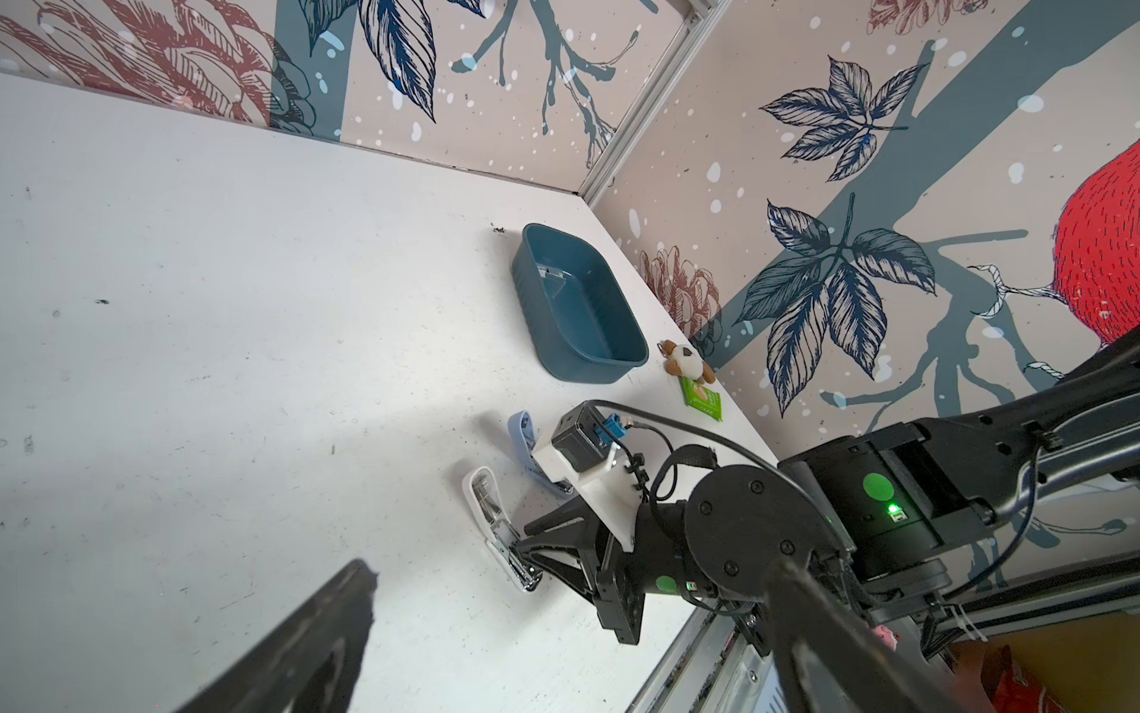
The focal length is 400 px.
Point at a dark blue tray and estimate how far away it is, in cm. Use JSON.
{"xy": [583, 328], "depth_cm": 62.7}
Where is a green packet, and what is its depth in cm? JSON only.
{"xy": [702, 397], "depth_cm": 68.7}
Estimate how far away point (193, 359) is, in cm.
30.9
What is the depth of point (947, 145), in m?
0.561
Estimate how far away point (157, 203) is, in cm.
36.7
